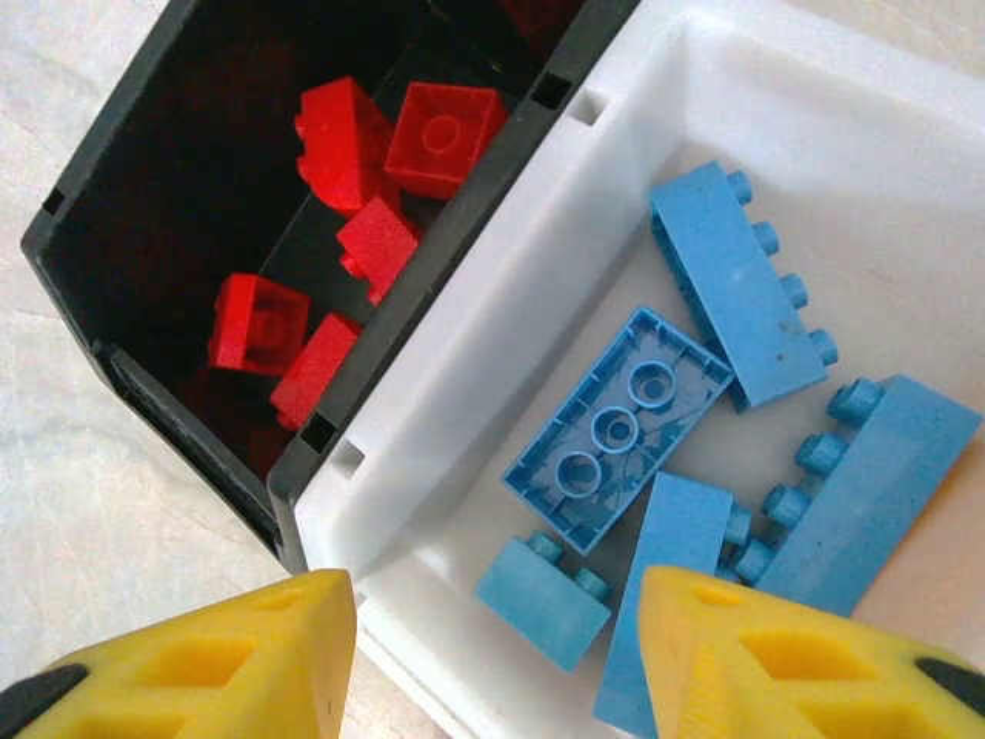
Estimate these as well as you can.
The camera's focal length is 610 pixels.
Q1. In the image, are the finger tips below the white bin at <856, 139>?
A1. yes

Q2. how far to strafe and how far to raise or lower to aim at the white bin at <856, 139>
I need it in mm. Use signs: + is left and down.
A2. -79, -60

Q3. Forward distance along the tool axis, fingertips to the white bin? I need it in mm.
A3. 72

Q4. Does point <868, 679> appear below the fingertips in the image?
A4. yes

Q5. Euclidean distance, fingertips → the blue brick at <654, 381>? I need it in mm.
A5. 90

